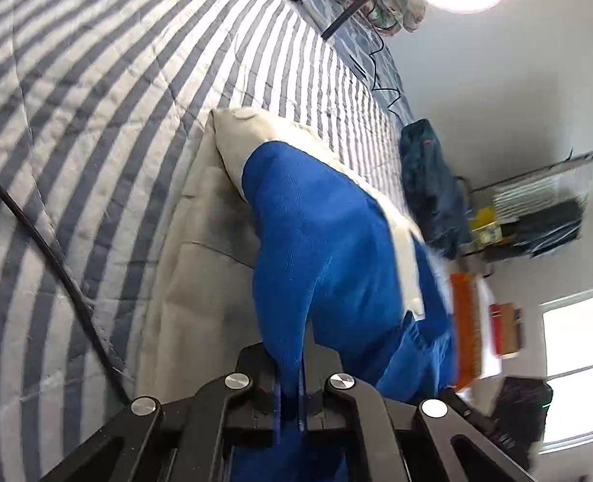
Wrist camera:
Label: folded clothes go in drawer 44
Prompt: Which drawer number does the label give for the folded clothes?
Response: The label says the folded clothes go in drawer 44.

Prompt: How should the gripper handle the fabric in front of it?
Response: Pinch a fold of the fabric gently and lift it slowly so that it doesn't snag or stretch.

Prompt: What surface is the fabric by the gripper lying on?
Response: It is lying on a striped quilted cover.

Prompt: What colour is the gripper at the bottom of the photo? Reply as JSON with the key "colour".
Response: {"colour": "black"}

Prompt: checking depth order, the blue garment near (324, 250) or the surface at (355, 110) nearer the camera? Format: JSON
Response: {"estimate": "blue garment near (324, 250)"}

